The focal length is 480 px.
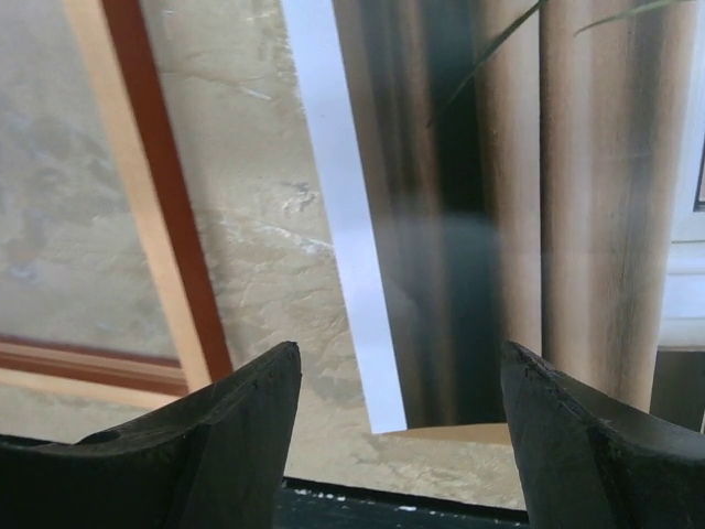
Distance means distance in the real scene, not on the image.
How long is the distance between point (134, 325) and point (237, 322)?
6.3cm

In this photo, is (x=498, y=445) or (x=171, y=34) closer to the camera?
(x=171, y=34)

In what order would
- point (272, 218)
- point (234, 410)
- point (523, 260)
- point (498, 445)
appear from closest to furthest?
point (234, 410) → point (523, 260) → point (272, 218) → point (498, 445)

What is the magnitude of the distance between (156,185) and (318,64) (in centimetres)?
7.9

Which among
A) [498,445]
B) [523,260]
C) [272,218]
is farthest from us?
[498,445]

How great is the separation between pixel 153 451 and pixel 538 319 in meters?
0.159

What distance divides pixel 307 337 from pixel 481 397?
88mm

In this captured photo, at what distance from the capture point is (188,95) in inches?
7.43

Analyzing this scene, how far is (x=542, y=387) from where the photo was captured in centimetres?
10.0

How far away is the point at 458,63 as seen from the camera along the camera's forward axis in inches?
5.95

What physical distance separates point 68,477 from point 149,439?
0.027m

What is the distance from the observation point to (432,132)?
0.540ft

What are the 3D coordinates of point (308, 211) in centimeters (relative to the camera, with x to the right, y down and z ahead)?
(-1.7, -2.2, 19.9)

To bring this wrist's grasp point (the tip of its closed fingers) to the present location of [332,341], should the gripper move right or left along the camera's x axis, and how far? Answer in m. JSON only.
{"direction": "left", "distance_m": 0.024}

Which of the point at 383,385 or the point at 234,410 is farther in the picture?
the point at 383,385

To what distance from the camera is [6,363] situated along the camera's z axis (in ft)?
0.960

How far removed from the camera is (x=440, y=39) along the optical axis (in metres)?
0.150

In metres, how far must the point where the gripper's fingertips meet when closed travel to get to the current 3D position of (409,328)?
0.060

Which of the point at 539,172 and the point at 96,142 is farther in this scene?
the point at 96,142

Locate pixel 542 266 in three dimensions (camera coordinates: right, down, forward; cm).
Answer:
(7.3, 0.1, 17.7)

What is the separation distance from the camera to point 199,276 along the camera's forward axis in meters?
0.225

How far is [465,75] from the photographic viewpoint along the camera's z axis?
0.152 m

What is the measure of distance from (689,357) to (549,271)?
6.9 centimetres

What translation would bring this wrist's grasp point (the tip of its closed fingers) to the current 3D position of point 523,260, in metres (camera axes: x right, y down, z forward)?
(0.051, -0.030, 0.031)

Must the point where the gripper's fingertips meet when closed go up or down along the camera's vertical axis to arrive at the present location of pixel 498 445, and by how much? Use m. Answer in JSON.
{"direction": "down", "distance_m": 0.064}

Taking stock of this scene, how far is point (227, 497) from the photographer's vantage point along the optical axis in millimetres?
90

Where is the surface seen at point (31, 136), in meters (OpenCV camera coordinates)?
(-0.137, -0.055, 0.221)
